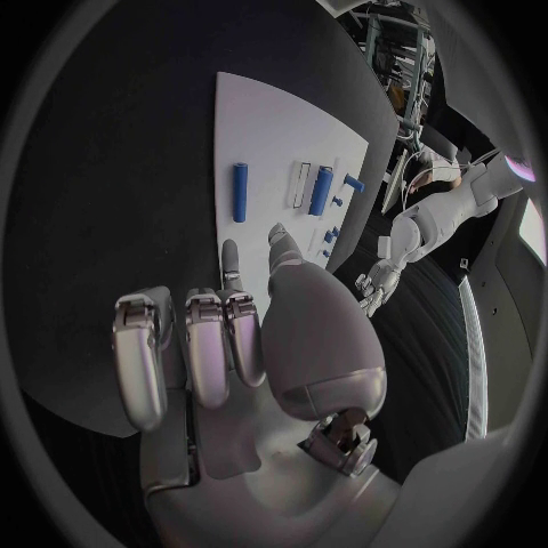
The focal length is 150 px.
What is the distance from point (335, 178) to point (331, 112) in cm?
10.3

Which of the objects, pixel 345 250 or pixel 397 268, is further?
pixel 345 250

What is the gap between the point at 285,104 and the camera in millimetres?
131

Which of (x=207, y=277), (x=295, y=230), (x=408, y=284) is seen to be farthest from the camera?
(x=408, y=284)

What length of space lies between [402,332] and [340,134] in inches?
50.51

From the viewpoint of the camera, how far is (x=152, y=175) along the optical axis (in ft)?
0.303

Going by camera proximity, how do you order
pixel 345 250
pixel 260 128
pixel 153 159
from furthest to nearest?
pixel 345 250
pixel 260 128
pixel 153 159

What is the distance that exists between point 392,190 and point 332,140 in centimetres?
156.2

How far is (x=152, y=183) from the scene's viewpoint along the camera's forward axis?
95 millimetres

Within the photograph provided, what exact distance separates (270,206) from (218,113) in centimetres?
11.6

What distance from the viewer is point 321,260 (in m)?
0.434

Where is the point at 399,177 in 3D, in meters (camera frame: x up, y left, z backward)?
(0.807, -1.353, -1.150)

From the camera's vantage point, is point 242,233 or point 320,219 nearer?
point 242,233

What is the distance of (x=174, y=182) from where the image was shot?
4.26 inches

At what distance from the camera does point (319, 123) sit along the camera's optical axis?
0.568 ft

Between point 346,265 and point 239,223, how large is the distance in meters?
1.260

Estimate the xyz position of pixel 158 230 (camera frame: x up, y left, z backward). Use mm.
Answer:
(32, 104, -118)

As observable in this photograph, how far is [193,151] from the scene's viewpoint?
0.347 ft

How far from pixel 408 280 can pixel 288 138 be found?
6.357 feet

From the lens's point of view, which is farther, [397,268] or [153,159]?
[397,268]

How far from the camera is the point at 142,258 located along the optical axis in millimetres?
118

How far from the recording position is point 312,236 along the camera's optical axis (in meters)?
0.323

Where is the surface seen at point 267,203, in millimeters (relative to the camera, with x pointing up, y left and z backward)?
(74, 3, -194)
